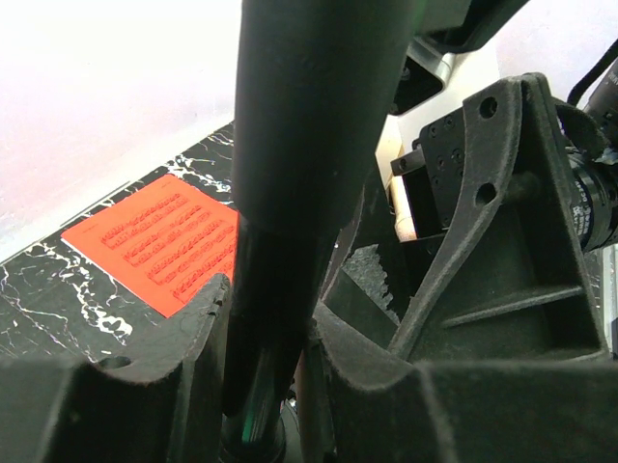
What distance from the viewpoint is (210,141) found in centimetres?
78.9

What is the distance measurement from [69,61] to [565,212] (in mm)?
565

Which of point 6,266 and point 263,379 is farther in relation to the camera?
point 6,266

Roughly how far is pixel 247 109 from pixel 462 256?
3.83 inches

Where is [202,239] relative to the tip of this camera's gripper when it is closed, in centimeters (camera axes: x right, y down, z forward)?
(-13.8, -0.7, 44.6)

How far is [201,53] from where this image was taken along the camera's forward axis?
0.72 meters

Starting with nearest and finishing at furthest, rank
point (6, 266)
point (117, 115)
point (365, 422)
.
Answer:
point (365, 422) < point (6, 266) < point (117, 115)

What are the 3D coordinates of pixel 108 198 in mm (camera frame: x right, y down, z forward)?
(-311, -52, 619)

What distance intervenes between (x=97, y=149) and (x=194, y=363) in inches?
24.15

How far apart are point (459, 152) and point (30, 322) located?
1.582 ft

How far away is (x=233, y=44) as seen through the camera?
0.79 metres

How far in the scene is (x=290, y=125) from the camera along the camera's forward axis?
0.231 ft

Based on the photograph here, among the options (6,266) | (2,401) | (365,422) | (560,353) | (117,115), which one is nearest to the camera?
(2,401)

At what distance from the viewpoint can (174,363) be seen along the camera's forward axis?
0.232 feet

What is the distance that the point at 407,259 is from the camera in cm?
22.0

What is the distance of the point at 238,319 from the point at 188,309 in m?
0.01

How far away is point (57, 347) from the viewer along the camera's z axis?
1.415 ft

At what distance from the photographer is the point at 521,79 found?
15.0 cm

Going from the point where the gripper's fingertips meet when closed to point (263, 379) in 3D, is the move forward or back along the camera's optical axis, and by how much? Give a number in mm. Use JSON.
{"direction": "back", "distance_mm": 39}

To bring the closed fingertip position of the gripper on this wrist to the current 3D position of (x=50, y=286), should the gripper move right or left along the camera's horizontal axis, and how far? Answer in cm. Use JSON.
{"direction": "left", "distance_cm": 30.2}

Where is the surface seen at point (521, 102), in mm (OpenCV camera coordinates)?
(73, -45, 152)

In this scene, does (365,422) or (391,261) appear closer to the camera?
(365,422)

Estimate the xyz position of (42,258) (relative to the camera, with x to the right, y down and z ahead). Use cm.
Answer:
(-35.1, 3.5, 51.4)

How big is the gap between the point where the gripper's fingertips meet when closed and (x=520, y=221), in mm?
97

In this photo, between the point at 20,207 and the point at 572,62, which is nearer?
the point at 20,207

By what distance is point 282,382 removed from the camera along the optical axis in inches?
4.39
